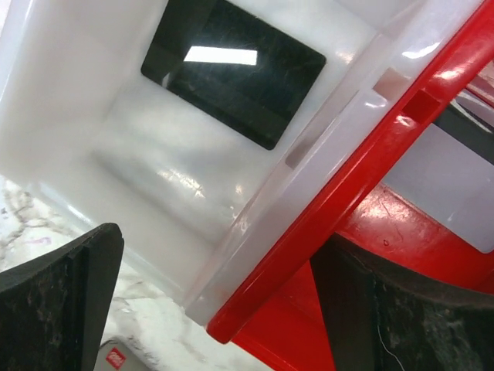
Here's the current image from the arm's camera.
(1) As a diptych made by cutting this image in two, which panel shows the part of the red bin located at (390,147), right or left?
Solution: right
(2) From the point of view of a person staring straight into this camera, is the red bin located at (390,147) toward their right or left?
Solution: left
